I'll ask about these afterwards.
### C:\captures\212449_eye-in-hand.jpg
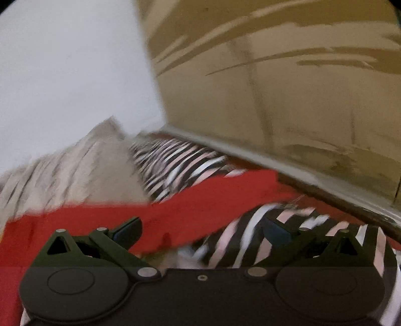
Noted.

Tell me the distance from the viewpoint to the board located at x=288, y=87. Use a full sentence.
The camera's distance to the board located at x=288, y=87 comes out to 35.7 centimeters.

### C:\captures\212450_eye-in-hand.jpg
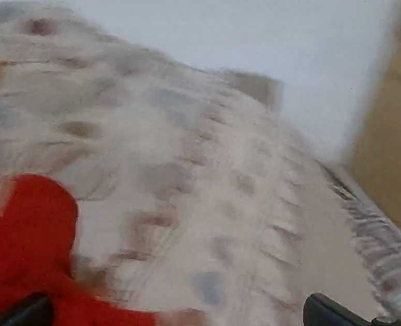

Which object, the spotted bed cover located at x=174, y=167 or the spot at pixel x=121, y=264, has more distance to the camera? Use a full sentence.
Of the two, the spotted bed cover located at x=174, y=167 and the spot at pixel x=121, y=264, the farther is the spotted bed cover located at x=174, y=167.

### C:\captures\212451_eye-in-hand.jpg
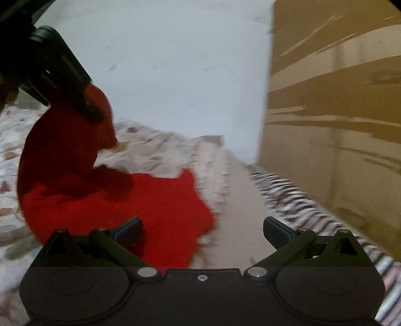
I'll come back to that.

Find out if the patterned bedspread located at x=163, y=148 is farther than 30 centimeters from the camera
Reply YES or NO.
YES

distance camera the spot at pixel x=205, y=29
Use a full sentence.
The range from the camera to the spot at pixel x=205, y=29 is 130.5 centimeters.

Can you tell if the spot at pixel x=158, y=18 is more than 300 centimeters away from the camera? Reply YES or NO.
NO

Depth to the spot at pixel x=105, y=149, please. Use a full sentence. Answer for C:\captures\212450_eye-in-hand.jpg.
The range from the camera to the spot at pixel x=105, y=149 is 35.6 centimeters.

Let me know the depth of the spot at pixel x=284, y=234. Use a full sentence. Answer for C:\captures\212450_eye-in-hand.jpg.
The spot at pixel x=284, y=234 lies at roughly 32.6 centimeters from the camera.

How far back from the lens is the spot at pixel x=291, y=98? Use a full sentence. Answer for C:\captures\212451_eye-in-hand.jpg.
In camera coordinates, the spot at pixel x=291, y=98 has a depth of 104.4 centimeters.

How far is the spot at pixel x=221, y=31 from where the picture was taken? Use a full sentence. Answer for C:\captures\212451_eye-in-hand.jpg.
The spot at pixel x=221, y=31 has a depth from the camera of 131.5 centimeters.

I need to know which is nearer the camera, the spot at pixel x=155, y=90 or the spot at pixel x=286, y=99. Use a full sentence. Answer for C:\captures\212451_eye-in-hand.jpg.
Of the spot at pixel x=155, y=90 and the spot at pixel x=286, y=99, the camera is closer to the spot at pixel x=286, y=99.

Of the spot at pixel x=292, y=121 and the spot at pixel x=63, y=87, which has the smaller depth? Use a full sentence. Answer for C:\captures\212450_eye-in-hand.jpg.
In the comparison between the spot at pixel x=292, y=121 and the spot at pixel x=63, y=87, the closer to the camera is the spot at pixel x=63, y=87.

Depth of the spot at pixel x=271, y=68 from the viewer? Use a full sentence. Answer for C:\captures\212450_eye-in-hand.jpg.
The spot at pixel x=271, y=68 is at a depth of 128.5 centimeters.

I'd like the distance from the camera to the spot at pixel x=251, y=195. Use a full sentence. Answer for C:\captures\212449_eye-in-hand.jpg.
The distance between the lens and the spot at pixel x=251, y=195 is 24.4 centimeters.

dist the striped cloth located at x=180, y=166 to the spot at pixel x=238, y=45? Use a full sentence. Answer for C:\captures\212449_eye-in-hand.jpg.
The estimated distance from the spot at pixel x=238, y=45 to the striped cloth located at x=180, y=166 is 36.3 centimeters.

